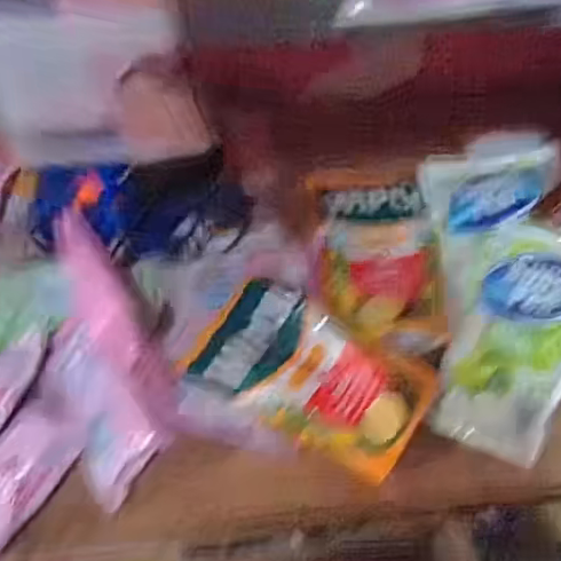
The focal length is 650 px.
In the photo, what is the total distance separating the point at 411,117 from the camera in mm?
807

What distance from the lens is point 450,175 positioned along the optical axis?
2.362 feet

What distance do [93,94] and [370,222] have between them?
0.409 meters

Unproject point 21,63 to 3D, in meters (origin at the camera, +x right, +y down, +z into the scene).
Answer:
(-0.117, -0.099, 0.352)

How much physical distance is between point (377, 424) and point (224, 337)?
177 millimetres

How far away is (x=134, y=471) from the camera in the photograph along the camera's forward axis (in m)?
0.623

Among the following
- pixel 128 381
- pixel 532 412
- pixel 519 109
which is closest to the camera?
pixel 532 412

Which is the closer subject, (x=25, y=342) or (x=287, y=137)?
(x=25, y=342)

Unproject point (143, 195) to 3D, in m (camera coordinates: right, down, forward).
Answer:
(-0.138, -0.085, 0.758)

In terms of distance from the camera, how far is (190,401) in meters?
0.631

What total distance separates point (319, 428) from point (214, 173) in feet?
1.109

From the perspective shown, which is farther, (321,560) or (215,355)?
(321,560)

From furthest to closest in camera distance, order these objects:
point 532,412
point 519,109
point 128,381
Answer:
point 519,109 → point 128,381 → point 532,412

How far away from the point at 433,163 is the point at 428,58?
0.134 metres

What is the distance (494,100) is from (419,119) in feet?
0.301

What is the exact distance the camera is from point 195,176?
0.786 meters

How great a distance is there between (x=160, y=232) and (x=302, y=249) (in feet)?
0.513

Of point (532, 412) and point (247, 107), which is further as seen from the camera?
point (247, 107)

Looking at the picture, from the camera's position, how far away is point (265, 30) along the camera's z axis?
0.775 meters

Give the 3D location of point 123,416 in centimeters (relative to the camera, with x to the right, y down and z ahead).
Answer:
(-14.0, 13.0, 62.8)

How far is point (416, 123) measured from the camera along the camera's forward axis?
2.652 feet

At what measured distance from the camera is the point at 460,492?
0.594 meters

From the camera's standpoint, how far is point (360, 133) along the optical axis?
82.1 centimetres
